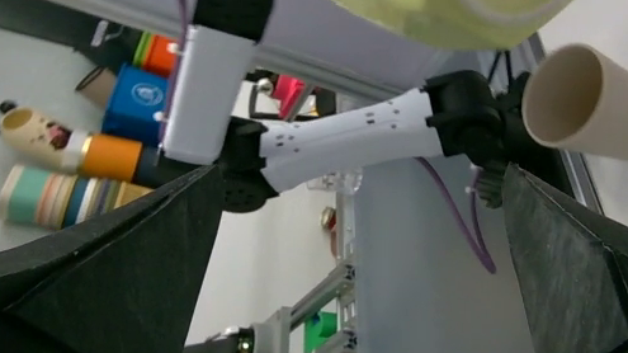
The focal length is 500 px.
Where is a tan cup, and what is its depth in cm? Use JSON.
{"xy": [585, 93], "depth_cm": 45.0}
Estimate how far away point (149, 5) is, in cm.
74.7
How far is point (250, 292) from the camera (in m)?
2.275
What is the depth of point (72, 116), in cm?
254.9
